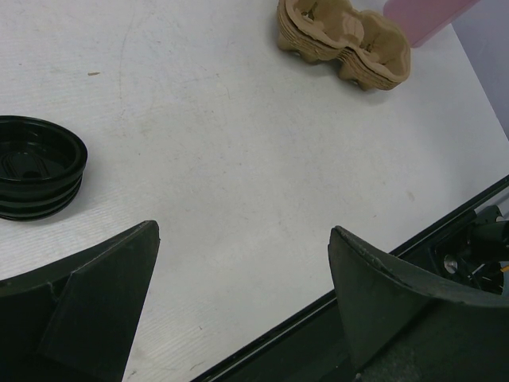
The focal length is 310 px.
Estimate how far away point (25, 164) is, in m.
0.256
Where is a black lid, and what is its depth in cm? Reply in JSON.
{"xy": [43, 157], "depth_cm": 28.4}
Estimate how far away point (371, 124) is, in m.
0.497
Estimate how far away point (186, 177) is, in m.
0.363
